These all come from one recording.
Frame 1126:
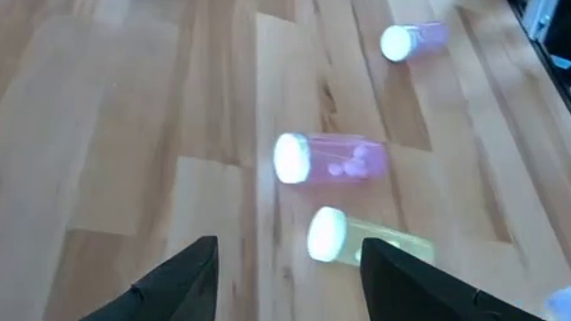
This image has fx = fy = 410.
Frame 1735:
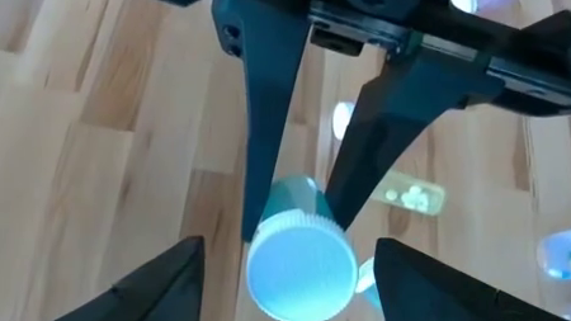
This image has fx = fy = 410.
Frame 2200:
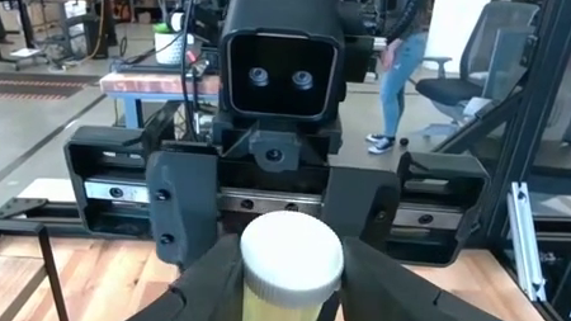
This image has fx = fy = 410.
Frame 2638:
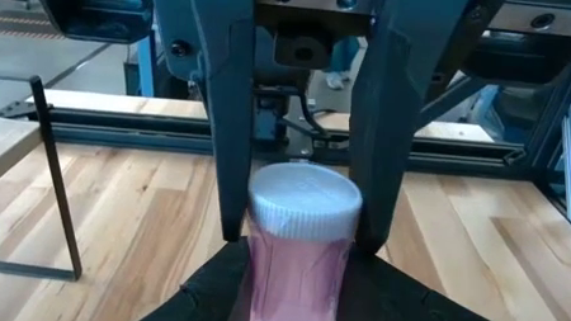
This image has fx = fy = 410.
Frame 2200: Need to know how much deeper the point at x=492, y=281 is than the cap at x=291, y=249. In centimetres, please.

about 44.2 centimetres

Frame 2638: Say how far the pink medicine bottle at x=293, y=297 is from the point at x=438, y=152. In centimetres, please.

about 53.0 centimetres

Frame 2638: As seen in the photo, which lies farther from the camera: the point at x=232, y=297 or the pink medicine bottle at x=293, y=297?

the pink medicine bottle at x=293, y=297

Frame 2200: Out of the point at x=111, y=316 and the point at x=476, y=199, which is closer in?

the point at x=476, y=199

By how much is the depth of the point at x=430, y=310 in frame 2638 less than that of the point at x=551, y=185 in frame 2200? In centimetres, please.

183.8 centimetres

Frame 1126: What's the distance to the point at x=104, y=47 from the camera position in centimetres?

about 23.5 centimetres

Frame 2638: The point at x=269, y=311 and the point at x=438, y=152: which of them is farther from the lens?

the point at x=438, y=152

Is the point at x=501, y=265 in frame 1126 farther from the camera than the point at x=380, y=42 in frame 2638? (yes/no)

yes

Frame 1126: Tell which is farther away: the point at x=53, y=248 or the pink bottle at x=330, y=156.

the pink bottle at x=330, y=156

